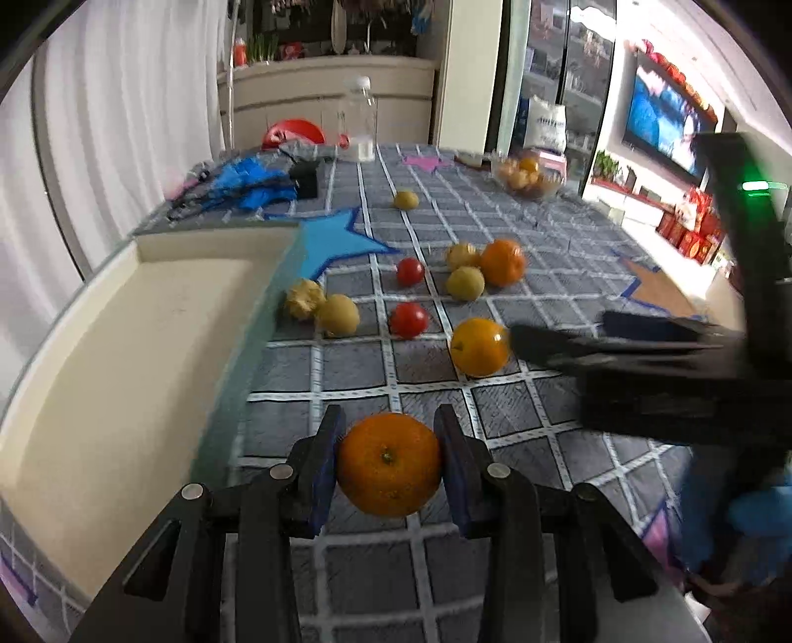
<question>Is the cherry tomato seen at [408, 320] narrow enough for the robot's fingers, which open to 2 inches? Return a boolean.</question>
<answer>true</answer>
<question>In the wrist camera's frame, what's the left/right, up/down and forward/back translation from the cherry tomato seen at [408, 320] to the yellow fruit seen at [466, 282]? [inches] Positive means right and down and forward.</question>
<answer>(1.7, -1.1, 1.1)</answer>
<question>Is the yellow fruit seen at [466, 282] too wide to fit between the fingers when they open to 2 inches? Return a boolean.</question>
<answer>false</answer>
